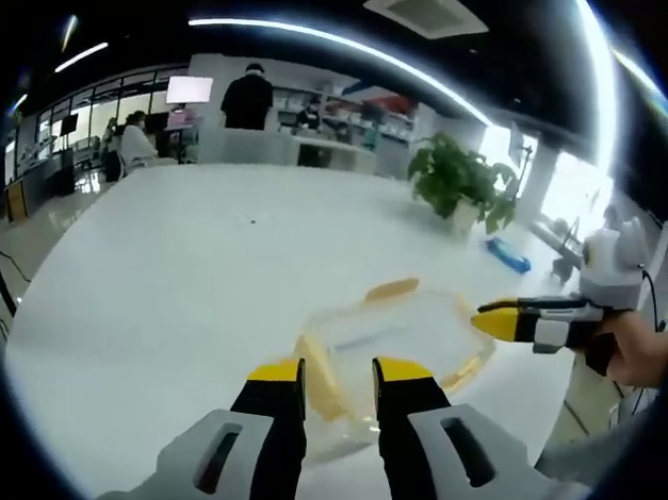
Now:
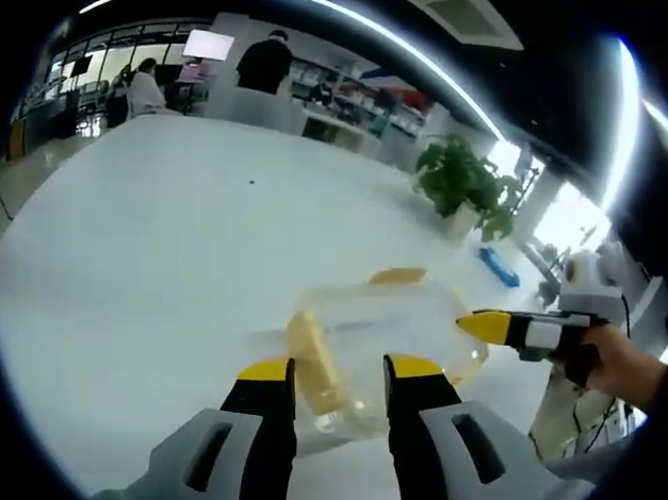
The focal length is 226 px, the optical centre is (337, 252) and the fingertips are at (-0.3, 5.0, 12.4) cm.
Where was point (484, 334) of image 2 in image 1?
[492, 331]
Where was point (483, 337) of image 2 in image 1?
[492, 334]
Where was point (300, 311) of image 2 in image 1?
[303, 334]
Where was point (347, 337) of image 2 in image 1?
[351, 354]
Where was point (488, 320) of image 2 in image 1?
[495, 318]
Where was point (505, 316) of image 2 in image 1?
[512, 313]
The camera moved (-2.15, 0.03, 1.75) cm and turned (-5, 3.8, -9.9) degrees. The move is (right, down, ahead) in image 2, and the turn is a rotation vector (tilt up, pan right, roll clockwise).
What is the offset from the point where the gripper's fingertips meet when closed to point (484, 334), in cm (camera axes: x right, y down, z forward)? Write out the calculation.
Match in image 1: (492, 331)
Lens distortion: too large to triangulate
Depth by eye ≈ 15.3 cm
Right of the camera ≈ 12.5 cm
Down from the camera ≈ 7.0 cm
Offset = (right, down, depth) − fingertips = (12.5, 7.0, 15.3) − (-0.3, 5.0, 12.4) = (12.8, 2.0, 2.9) cm
Is that point where the fingertips would close? no
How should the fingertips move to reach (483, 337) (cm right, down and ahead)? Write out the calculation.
Match in image 1: (492, 334)
Lens distortion: too large to triangulate
Depth by eye ≈ 15.3 cm
Right of the camera ≈ 12.4 cm
Down from the camera ≈ 7.3 cm
Offset = (right, down, depth) − fingertips = (12.4, 7.3, 15.3) − (-0.3, 5.0, 12.4) = (12.7, 2.3, 2.9) cm
Is that point where the fingertips would close? no
